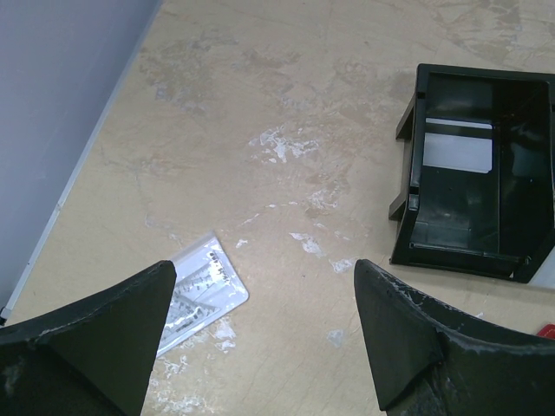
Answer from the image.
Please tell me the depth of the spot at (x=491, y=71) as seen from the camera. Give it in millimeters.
300 millimeters
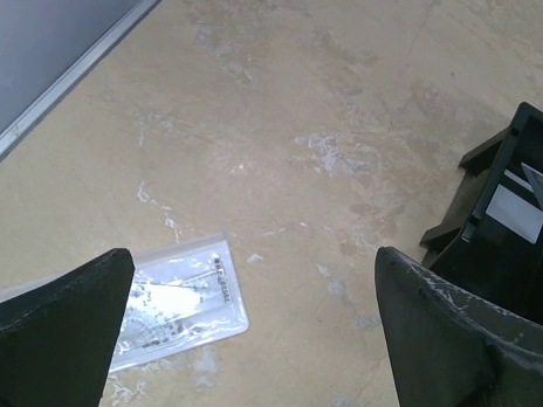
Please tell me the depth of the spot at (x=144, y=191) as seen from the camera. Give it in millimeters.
384 millimeters
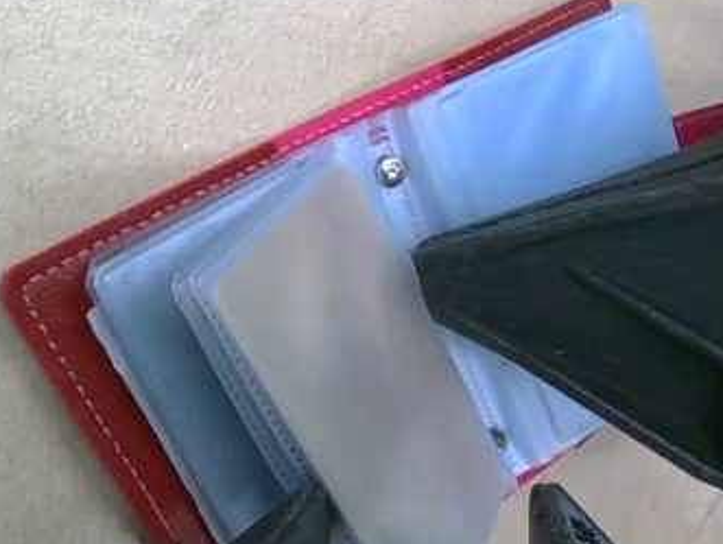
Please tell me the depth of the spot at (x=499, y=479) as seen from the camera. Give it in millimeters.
199 millimeters
